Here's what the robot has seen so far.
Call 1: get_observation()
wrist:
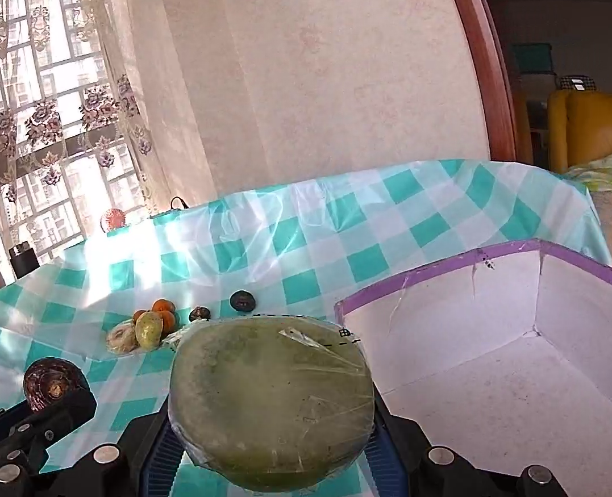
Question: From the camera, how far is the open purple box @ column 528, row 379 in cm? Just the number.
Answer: 27.8

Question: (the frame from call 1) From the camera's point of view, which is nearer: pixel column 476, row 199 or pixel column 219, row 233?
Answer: pixel column 476, row 199

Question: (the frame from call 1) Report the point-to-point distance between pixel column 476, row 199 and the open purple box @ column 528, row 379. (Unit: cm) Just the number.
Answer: 29.0

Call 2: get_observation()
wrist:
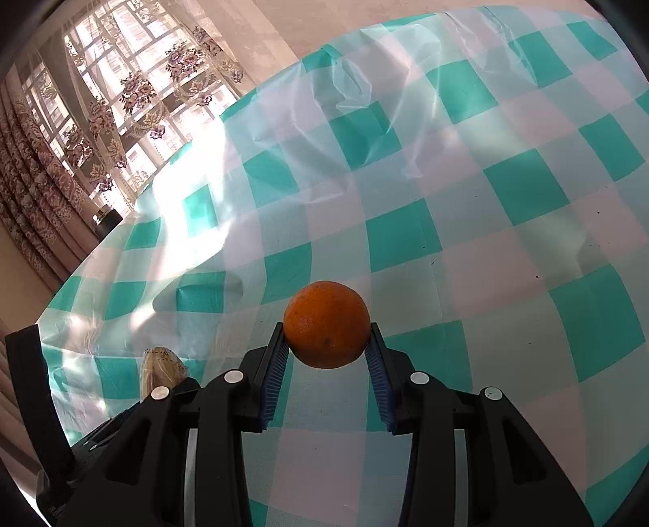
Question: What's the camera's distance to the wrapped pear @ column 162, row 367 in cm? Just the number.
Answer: 15.8

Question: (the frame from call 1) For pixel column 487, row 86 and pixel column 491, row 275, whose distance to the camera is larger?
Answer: pixel column 487, row 86

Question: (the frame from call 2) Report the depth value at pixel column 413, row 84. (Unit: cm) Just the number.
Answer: 16.9

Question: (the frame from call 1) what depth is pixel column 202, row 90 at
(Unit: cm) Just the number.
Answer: 101.5

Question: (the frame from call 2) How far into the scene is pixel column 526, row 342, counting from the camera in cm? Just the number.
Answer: 9.1

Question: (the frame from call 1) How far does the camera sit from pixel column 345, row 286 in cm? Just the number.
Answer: 52.9

